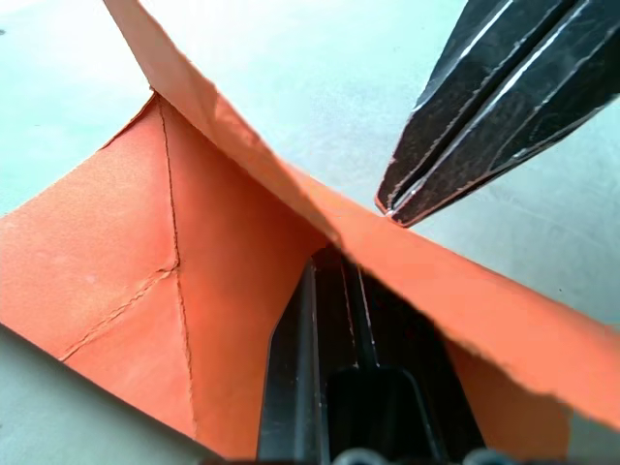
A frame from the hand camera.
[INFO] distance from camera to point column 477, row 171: 69 millimeters.
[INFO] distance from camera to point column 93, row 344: 83 millimeters.
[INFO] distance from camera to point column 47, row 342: 82 millimeters.
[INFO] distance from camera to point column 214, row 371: 83 millimeters.
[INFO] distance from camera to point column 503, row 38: 65 millimeters.
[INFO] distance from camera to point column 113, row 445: 72 millimeters.
